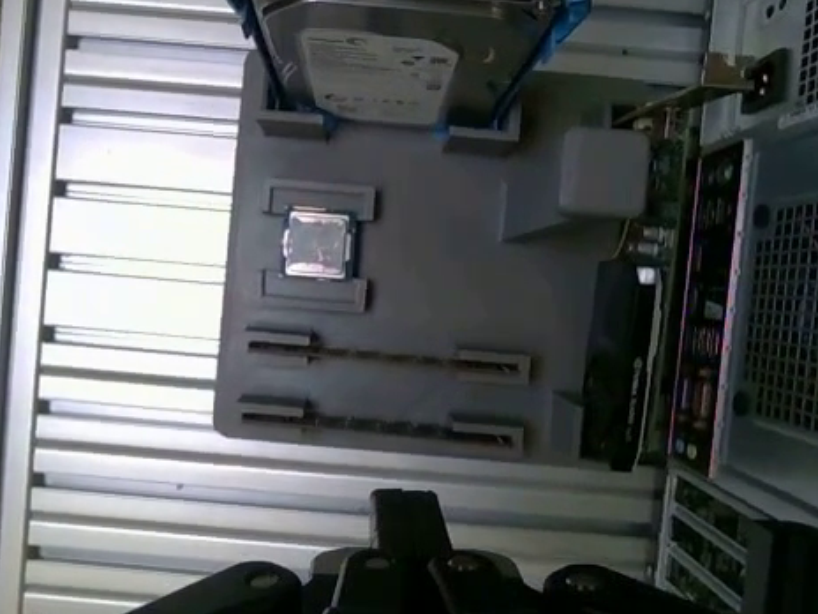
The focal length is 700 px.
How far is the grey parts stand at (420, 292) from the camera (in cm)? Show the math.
Physical span: about 16.6 cm
Edge pixels: (407, 450), (434, 135)
Span in the image = sqrt((434 - 407)^2 + (450 - 135)^2) = 316 px
Depth = focal length * physical span / span in the image = 700 * 16.6 / 316 = 36.8 cm
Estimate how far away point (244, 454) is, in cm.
37.6
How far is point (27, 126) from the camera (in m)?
0.38
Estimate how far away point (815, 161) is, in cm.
27.0
